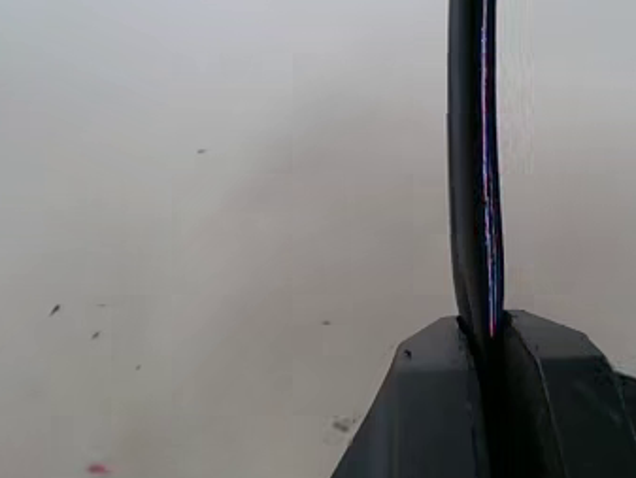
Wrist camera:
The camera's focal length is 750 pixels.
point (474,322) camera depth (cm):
9.3
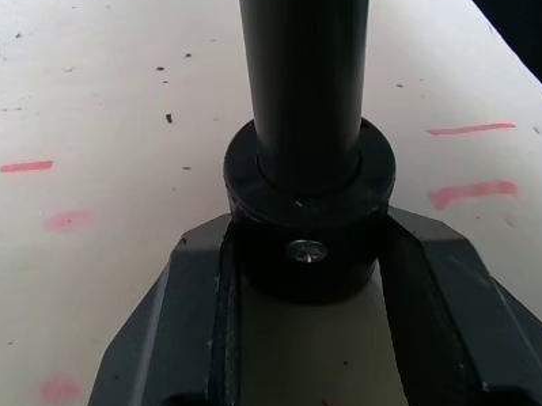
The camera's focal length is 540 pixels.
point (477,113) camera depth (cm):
14.6
